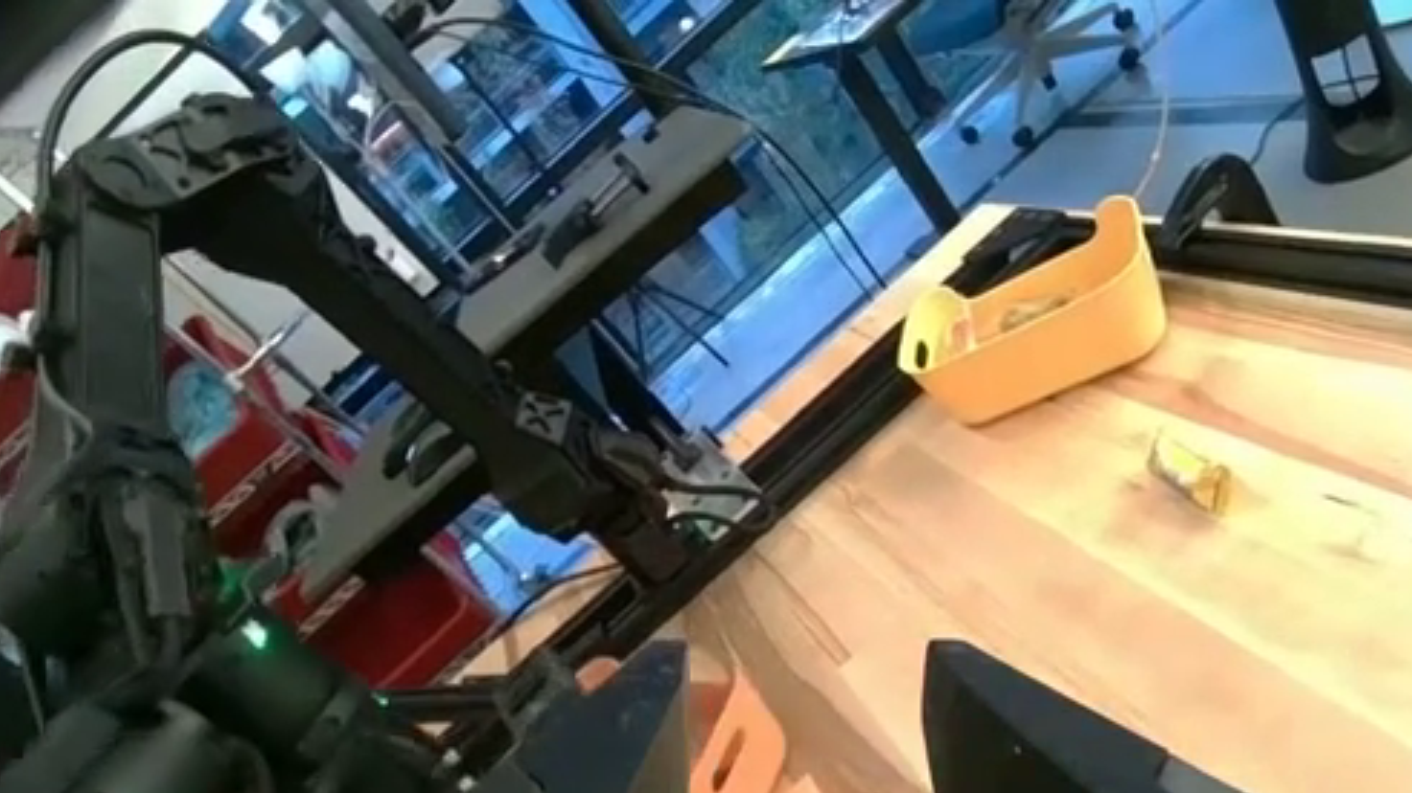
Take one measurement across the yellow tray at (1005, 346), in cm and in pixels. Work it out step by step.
Real size ≈ 14.1 cm
Edges: (921, 382), (1151, 264)
Apparent size = √((1151 - 921)² + (382 - 264)²) = 259 px
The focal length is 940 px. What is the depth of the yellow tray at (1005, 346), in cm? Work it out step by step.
Distance from the camera = focal length × real size / apparent size = 940 × 14.1 / 259 = 51.2 cm
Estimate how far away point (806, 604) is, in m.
0.579
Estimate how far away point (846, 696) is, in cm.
49.9
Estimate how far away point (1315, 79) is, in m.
1.939
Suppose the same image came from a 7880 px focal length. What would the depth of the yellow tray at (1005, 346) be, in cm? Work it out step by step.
Distance from the camera = focal length × real size / apparent size = 7880 × 14.1 / 259 = 429.0 cm
